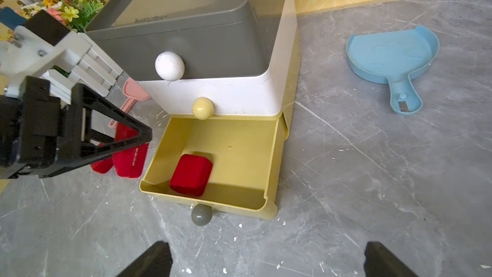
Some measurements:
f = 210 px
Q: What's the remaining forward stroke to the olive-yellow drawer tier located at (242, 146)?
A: 24.8 cm
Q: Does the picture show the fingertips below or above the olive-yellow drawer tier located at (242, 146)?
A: Below
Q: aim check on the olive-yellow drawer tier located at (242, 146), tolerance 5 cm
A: No
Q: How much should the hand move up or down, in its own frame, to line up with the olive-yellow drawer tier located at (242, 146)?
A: 8.9 cm down
